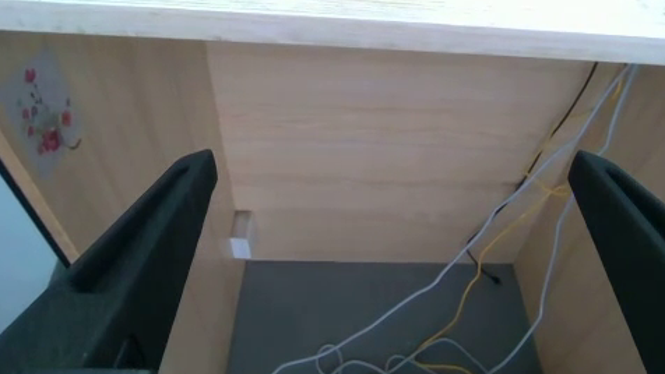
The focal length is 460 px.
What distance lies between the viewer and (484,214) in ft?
3.502

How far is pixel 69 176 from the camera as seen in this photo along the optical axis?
0.387 meters

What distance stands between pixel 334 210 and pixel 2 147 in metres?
0.775

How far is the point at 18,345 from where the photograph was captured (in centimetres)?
7.4

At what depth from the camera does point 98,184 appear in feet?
1.425

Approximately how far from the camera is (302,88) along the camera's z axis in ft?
2.670

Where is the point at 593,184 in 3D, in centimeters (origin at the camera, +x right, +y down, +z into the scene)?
(7.0, -0.1, 11.8)

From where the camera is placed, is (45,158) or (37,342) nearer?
(37,342)

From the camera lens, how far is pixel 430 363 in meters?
1.050

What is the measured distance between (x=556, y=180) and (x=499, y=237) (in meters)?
0.218

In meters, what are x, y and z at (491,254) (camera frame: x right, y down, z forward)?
(0.413, 0.176, 1.170)

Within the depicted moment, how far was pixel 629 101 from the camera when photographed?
76.0 cm

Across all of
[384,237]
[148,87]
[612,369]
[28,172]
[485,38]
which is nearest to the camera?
[485,38]

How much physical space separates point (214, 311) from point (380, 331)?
15.52 inches

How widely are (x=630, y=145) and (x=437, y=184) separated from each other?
37.5 centimetres

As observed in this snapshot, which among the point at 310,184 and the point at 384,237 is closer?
the point at 310,184

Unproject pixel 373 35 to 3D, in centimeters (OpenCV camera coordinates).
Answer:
(2.5, -9.1, 27.4)

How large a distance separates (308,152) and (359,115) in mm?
139

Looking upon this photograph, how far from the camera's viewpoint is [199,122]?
0.734m

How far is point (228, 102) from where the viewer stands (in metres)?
0.837

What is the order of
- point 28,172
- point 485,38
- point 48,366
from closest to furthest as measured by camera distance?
point 48,366
point 485,38
point 28,172

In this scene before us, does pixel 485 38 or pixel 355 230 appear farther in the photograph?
pixel 355 230

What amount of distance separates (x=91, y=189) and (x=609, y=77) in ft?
2.664
